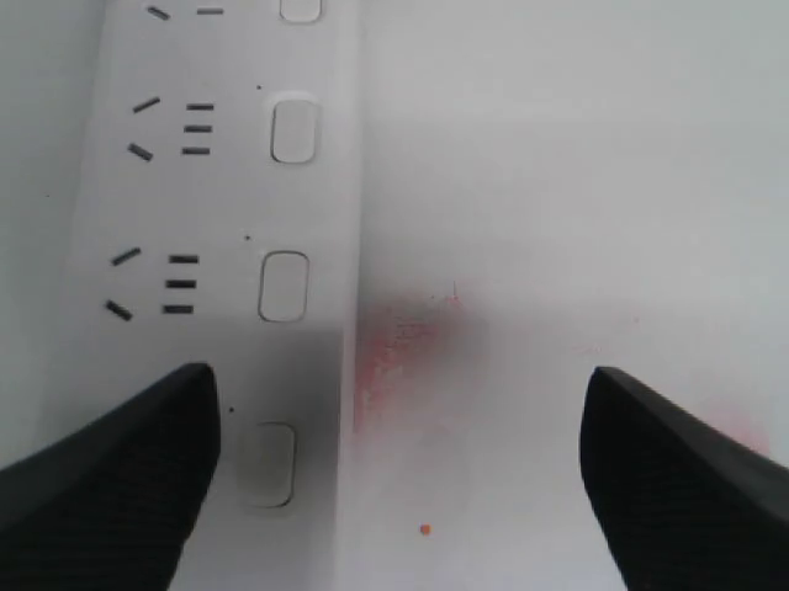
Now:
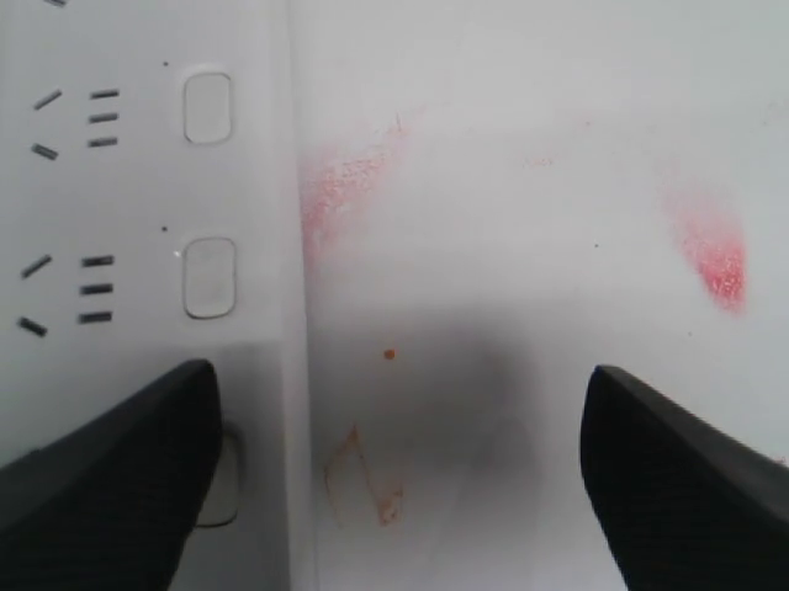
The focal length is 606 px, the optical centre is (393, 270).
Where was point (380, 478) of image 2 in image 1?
out of view
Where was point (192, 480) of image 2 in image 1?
on the gripper
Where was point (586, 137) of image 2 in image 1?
[628, 333]
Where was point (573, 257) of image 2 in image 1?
hidden
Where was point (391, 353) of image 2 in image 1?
[424, 525]
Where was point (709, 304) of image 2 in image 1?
hidden
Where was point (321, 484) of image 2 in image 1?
out of view
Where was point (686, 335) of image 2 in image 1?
hidden
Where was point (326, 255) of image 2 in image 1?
[371, 416]
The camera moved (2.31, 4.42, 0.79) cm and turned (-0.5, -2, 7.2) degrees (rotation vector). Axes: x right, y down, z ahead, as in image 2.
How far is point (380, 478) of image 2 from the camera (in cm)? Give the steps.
Same point in image 1: out of view, so can't triangulate
Estimated depth ≈ 15.2 cm
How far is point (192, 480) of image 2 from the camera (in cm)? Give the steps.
Same point in image 1: it moves with the camera, so can't triangulate
Estimated depth ≈ 10.9 cm
